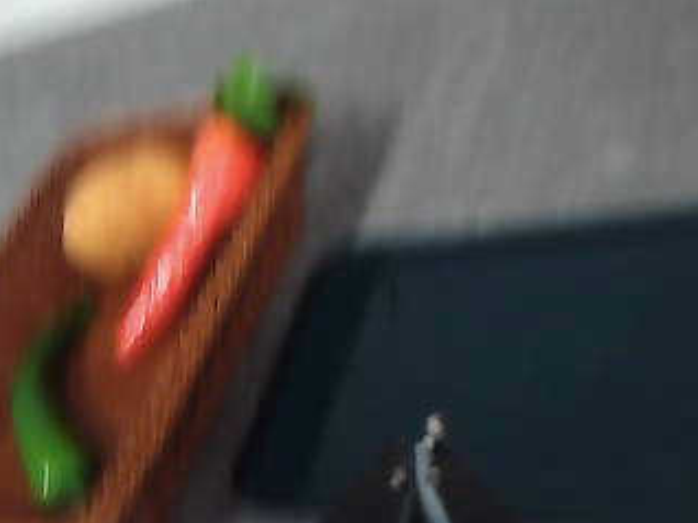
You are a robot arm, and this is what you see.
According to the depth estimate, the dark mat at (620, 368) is 40.1 centimeters from the camera.
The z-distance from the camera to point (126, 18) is 90.4 centimeters.
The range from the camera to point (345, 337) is 49.2 centimeters.
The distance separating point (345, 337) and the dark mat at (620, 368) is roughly 14.5 centimeters.
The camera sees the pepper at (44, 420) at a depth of 50.9 centimeters.
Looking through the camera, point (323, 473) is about 44.0 centimeters away.
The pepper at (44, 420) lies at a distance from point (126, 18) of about 49.6 centimeters.
